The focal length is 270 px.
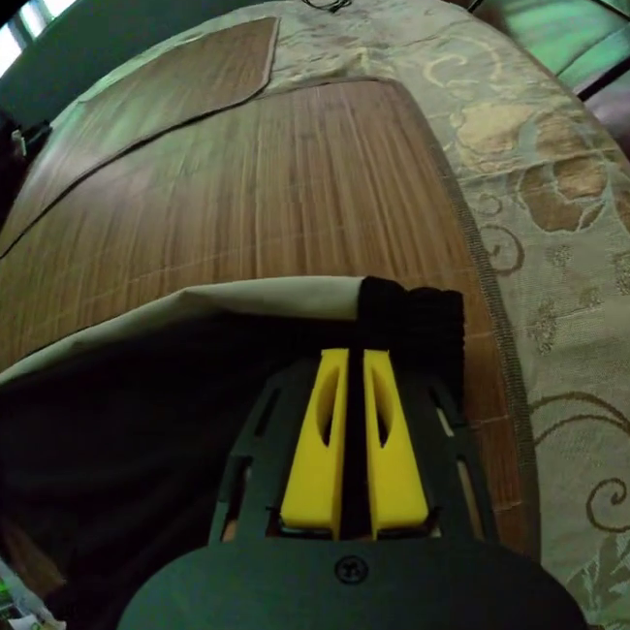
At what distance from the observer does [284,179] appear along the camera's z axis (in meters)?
0.27

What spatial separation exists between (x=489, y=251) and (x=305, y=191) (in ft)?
0.59

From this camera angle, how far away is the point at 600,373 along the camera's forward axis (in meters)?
0.13

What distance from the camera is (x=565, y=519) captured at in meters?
0.11

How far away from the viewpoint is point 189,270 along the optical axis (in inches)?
9.97

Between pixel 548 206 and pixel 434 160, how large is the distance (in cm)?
12.2

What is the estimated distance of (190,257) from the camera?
25.8 cm

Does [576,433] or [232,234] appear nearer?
[576,433]

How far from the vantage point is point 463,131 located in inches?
9.57

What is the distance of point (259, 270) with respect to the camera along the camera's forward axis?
0.779 feet

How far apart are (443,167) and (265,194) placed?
18.1cm

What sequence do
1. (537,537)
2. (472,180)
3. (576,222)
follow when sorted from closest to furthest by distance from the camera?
1. (537,537)
2. (576,222)
3. (472,180)

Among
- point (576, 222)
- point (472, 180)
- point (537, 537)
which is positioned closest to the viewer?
point (537, 537)

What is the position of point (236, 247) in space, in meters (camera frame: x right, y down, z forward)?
(-0.073, -0.063, 0.250)

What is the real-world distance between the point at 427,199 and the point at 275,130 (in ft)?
0.68

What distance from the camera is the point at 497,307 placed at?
0.618 ft

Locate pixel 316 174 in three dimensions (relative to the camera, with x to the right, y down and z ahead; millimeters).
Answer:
(-2, -142, 264)

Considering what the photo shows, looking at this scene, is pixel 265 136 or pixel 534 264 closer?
pixel 534 264

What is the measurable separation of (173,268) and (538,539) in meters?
0.41

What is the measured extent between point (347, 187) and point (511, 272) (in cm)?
16.8

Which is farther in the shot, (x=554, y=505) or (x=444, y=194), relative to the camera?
(x=444, y=194)

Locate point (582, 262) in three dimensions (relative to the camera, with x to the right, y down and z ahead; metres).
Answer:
(0.220, -0.059, 0.158)

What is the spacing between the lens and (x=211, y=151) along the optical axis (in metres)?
0.31
